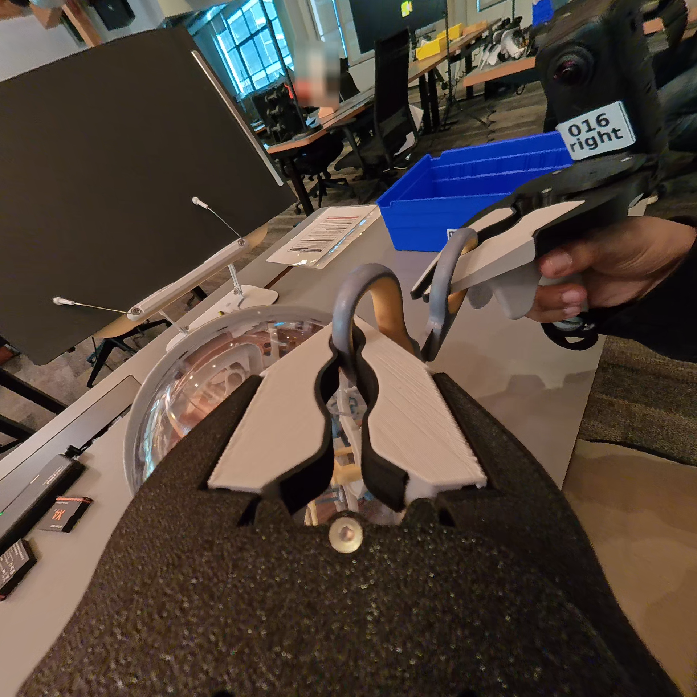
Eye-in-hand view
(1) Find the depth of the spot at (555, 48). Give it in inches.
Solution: The spot at (555, 48) sits about 6.6 in away.
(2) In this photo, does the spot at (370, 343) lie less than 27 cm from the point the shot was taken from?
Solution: yes
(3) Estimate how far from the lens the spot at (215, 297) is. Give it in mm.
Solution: 706 mm, roughly.
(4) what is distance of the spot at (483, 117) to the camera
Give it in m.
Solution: Looks like 3.406 m.
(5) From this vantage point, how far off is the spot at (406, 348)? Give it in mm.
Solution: It's 145 mm away.
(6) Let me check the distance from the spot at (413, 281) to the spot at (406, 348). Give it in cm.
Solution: roughly 37.9 cm
